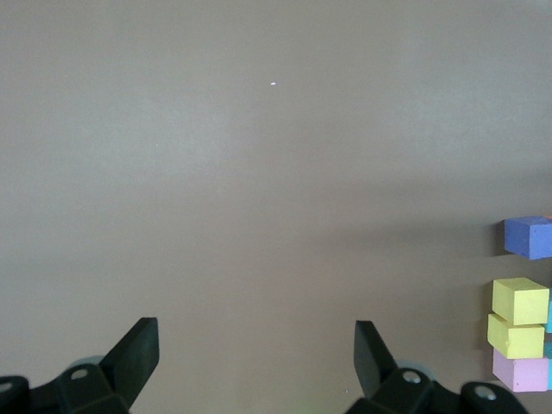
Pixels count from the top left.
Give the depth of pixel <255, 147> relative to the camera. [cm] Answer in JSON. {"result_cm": 60.0}
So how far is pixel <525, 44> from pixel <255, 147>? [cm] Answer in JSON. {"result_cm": 49.4}
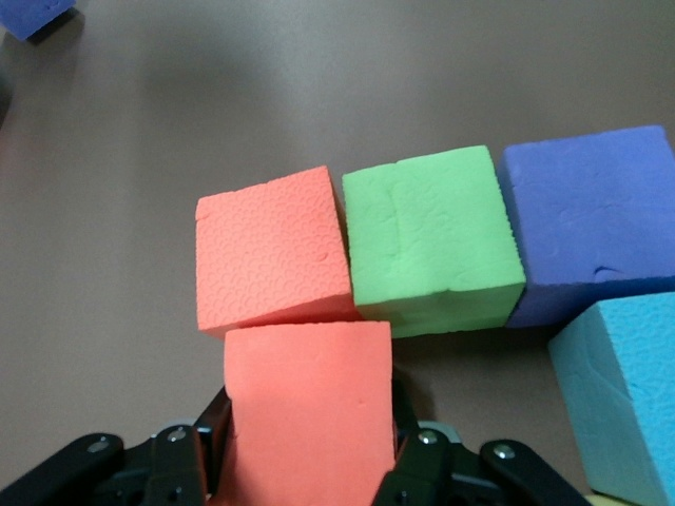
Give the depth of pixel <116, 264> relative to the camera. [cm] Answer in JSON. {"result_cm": 24.7}
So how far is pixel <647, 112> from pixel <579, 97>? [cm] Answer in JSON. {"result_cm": 3.5}
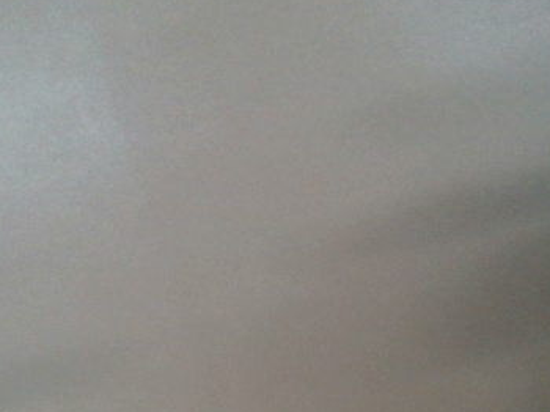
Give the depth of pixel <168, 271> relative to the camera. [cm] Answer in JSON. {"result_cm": 48.3}
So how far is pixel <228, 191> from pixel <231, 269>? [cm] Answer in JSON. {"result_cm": 6.3}
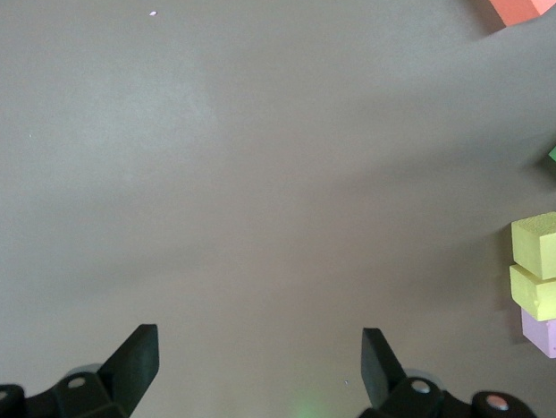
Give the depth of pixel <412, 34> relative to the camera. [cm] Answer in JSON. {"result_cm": 42.0}
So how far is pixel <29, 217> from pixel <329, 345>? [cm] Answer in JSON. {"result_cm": 49.4}
